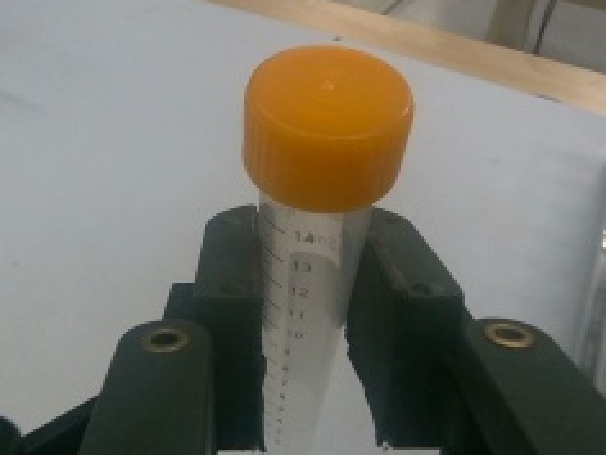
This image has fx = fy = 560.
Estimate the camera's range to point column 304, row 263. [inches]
That's 3.1 in.
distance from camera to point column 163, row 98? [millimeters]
The camera is 354 mm from point column 163, row 98.
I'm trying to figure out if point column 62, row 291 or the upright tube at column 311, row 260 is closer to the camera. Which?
The nearer one is the upright tube at column 311, row 260.
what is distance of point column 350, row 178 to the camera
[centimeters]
I'd say 6.5 cm.
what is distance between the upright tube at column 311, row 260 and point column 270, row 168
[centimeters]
I get 1.8 cm.
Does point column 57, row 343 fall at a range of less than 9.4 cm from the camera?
no
